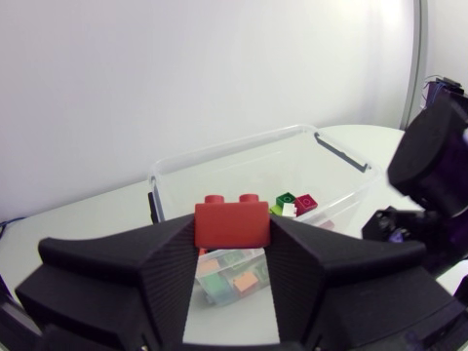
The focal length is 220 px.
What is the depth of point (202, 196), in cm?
35.0
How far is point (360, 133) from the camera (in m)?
0.739
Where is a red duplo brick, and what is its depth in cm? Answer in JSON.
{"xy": [231, 222], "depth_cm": 9.4}
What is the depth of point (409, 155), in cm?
11.5
